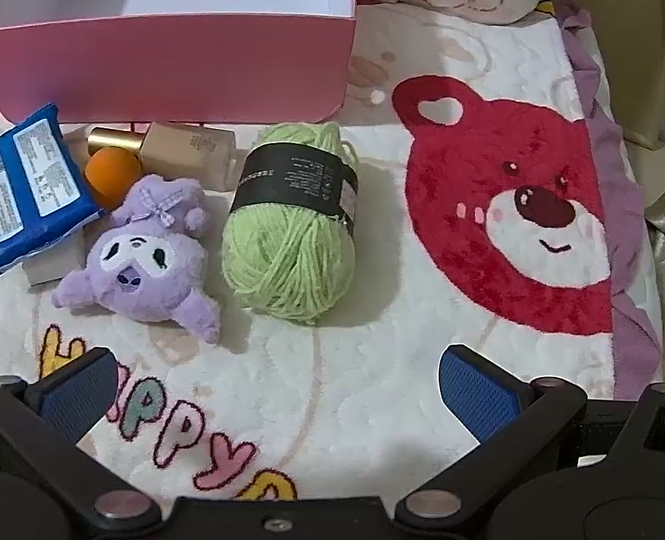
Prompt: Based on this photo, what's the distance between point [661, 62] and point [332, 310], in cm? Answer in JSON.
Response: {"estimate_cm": 66.4}

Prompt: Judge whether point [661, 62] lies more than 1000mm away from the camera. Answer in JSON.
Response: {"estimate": false}

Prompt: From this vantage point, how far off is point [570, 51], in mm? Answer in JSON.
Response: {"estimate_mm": 454}

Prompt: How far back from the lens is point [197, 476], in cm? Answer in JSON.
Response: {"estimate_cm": 27.5}

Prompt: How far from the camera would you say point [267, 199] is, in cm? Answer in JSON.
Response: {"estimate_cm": 28.8}

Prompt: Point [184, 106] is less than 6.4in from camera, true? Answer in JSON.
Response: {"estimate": false}

